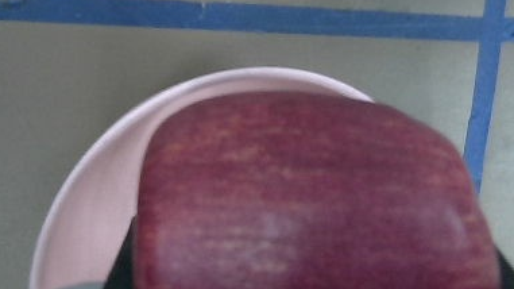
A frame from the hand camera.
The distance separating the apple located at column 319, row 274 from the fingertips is 52 mm.
